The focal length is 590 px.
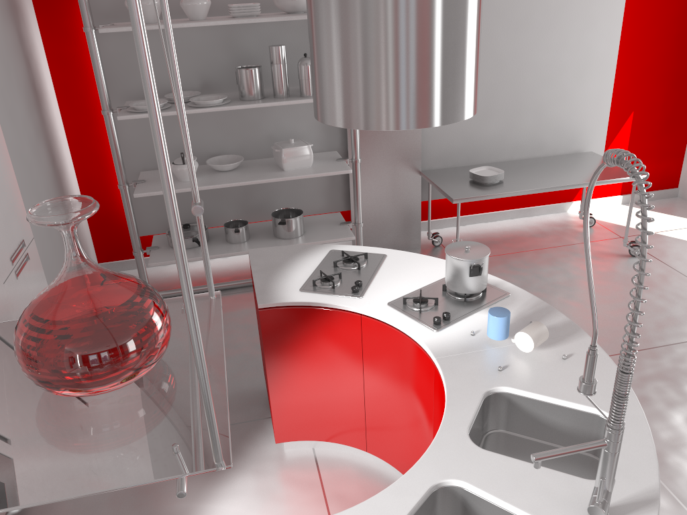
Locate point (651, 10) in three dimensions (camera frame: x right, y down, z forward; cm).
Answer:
(262, -211, 508)

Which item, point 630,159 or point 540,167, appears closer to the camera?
point 630,159

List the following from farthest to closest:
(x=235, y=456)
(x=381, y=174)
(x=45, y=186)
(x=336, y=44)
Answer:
(x=381, y=174), (x=45, y=186), (x=235, y=456), (x=336, y=44)

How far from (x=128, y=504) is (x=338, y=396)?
3.56 ft

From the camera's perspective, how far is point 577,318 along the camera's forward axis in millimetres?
3979

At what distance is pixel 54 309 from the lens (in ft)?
2.59

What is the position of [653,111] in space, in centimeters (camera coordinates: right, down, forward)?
(285, -134, 548)

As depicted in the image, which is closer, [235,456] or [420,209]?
[235,456]

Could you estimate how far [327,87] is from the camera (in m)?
2.15

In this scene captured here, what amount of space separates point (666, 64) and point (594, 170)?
5.11ft

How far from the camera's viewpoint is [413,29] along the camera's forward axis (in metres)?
1.95

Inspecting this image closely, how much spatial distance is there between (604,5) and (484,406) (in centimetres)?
396

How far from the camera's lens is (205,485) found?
2.82 metres

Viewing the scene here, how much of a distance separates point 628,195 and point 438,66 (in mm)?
4491

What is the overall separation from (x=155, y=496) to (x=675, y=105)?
17.8 feet

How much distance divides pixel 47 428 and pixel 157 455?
17 cm

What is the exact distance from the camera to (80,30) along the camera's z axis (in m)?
4.22

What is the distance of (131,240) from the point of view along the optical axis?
4.28 metres

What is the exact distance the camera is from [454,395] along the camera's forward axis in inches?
77.3

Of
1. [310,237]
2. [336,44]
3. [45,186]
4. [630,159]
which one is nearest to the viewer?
[630,159]

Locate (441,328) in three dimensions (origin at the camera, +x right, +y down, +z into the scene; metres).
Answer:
(0.38, 0.28, 2.33)

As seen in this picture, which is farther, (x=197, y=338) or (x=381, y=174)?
(x=381, y=174)

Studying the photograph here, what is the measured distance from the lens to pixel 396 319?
2.42 m
